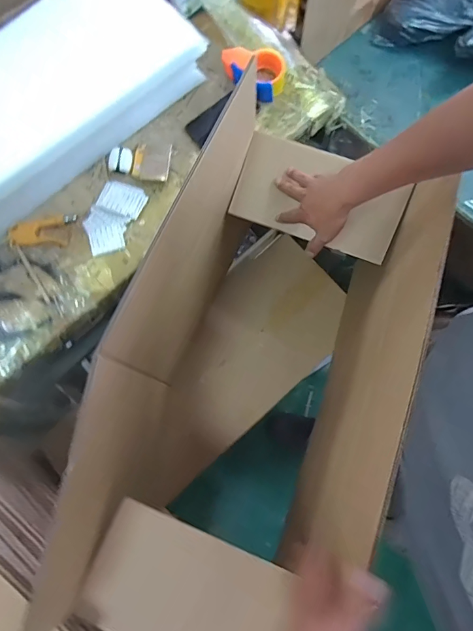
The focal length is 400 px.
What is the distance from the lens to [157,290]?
0.691 metres

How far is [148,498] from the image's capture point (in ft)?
2.634

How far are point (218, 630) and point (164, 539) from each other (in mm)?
122

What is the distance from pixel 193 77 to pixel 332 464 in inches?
34.00

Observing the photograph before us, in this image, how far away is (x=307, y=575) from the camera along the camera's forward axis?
52.7 centimetres

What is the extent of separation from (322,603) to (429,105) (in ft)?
3.589

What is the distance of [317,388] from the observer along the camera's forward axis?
1547 mm

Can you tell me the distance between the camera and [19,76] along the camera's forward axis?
0.792 meters

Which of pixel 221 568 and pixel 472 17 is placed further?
pixel 472 17

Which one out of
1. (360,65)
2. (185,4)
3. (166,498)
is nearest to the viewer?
(166,498)

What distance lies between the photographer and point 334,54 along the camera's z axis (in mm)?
1018

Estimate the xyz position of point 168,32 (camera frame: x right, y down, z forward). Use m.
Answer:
(-0.142, -0.588, 0.826)

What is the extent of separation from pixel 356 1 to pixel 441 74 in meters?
0.280

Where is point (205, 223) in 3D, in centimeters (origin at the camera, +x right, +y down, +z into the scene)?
(-5.6, -16.5, 71.3)

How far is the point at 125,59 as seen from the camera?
831 mm

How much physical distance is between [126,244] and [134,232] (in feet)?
0.100

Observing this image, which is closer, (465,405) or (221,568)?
(465,405)

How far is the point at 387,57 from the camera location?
1014 millimetres

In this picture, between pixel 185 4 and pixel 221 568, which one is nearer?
pixel 221 568

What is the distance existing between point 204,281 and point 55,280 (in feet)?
1.059

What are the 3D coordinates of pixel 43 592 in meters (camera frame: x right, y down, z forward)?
(-0.200, 0.286, 0.410)

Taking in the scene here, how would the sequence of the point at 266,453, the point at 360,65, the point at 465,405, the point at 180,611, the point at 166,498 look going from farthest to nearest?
the point at 266,453 → the point at 360,65 → the point at 166,498 → the point at 180,611 → the point at 465,405

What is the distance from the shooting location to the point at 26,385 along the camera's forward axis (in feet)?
2.600
